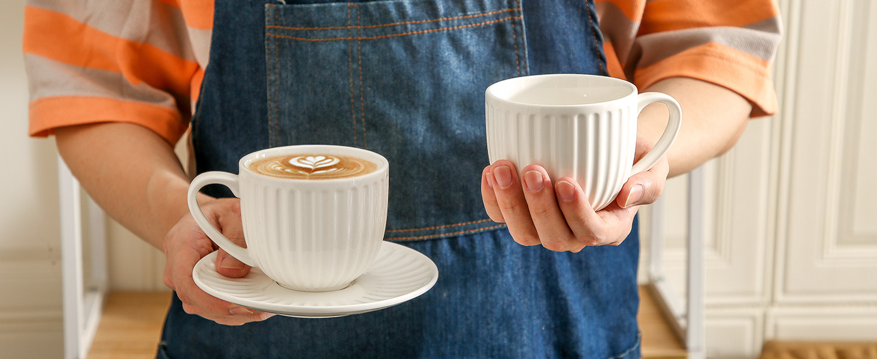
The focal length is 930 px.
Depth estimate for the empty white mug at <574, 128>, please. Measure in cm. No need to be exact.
~54cm

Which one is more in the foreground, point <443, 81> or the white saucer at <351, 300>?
The white saucer at <351, 300>

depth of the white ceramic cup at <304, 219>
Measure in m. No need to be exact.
~0.56m

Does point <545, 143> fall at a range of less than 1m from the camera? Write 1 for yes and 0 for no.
1

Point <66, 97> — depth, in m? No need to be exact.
~0.74m

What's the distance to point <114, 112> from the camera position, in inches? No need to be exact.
~30in

